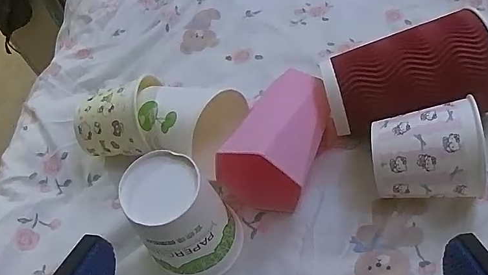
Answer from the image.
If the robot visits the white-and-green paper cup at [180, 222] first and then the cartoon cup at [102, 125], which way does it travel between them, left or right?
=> left
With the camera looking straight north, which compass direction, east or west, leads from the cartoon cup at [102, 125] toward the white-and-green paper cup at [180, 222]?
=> east
